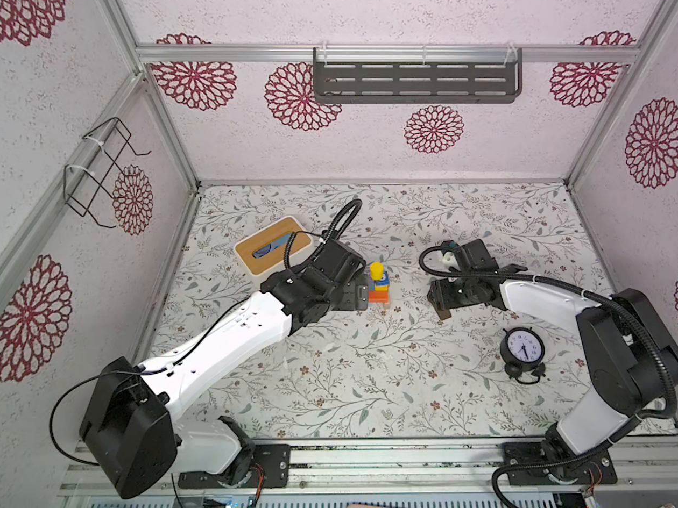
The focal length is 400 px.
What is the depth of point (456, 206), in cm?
118.2
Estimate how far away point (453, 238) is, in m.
1.110
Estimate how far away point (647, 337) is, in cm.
51.2
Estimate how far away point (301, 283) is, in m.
0.580
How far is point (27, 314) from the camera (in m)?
0.669
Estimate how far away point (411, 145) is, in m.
1.202
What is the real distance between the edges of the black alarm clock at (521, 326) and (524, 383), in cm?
12.0
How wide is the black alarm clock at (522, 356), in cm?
9.2
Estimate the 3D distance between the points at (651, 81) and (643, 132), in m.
0.119
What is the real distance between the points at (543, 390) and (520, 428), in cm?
9.9
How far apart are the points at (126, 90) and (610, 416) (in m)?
1.104
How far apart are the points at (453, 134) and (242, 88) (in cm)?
59.7
